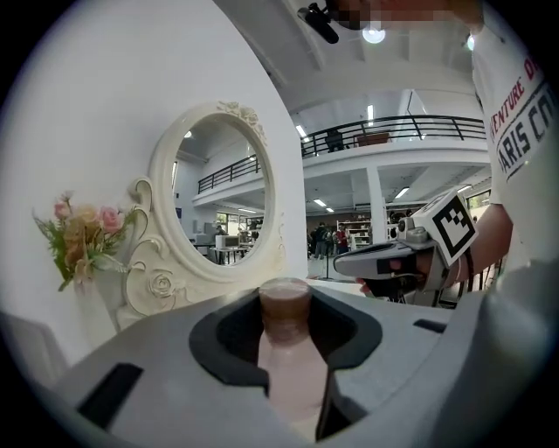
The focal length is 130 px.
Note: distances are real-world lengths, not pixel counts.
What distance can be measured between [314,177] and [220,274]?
128.56 inches

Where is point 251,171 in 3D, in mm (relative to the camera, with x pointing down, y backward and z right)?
(-1507, -3698, -841)

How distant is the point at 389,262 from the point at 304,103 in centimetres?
518.3

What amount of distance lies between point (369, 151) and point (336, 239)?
3.33 meters

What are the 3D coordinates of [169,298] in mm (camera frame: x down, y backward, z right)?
(181, -234, -266)

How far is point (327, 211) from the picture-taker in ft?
17.44

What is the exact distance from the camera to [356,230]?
4.76m

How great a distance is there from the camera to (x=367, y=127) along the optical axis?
250.0 centimetres

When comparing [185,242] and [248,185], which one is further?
[248,185]

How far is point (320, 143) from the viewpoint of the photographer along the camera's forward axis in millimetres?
3184

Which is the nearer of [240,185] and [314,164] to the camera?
[314,164]

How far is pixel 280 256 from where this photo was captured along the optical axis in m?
0.69

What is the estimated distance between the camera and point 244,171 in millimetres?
3767

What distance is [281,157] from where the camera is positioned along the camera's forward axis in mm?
779

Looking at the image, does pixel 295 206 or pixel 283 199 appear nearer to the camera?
pixel 283 199

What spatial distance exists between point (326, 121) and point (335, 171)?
2.79 m

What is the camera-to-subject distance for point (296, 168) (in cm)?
103.5

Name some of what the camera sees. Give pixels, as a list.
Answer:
- bottle (289, 367)
